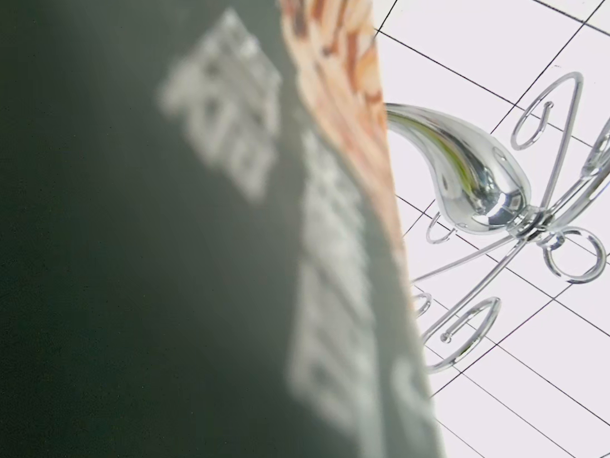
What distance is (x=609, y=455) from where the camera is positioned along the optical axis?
0.636 m

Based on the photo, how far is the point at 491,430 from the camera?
25.80 inches

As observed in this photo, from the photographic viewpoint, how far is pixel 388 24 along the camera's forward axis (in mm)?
487

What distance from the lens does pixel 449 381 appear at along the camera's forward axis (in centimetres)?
63.8

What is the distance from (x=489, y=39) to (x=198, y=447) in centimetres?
53.8

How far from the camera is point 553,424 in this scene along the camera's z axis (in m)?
0.634

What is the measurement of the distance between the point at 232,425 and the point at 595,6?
1.870 feet

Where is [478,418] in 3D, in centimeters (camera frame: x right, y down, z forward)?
(24.6, 26.7, 65.3)

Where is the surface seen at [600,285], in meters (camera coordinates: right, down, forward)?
(0.338, 0.065, 0.567)

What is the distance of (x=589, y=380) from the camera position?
60.8 centimetres

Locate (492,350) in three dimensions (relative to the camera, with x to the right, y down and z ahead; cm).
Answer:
(24.7, 16.0, 61.3)

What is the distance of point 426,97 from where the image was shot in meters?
0.508

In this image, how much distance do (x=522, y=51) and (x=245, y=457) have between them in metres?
0.546

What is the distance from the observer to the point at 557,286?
0.575 metres

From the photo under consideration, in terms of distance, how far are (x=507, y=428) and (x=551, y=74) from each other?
1.498ft

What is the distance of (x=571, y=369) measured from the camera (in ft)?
1.988

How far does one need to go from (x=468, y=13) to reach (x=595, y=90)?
0.507 ft
